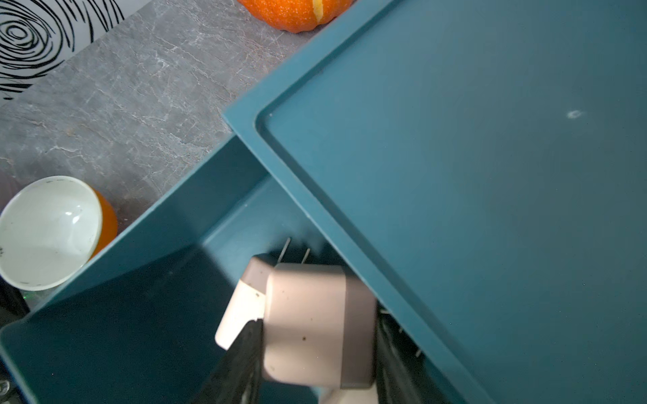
The pink plug at 315,315 and pixel 117,106: which one is nearer to the camera?
A. the pink plug at 315,315
B. pixel 117,106
A
Pixel 143,228 and pixel 150,311: which one is nearer to the camera?
A. pixel 143,228
B. pixel 150,311
A
Pixel 514,343 and pixel 144,115: which one is nearer to the camera?
A. pixel 144,115
B. pixel 514,343
B
the depth at pixel 565,297?
A. 5.1 in
B. 2.9 in
B
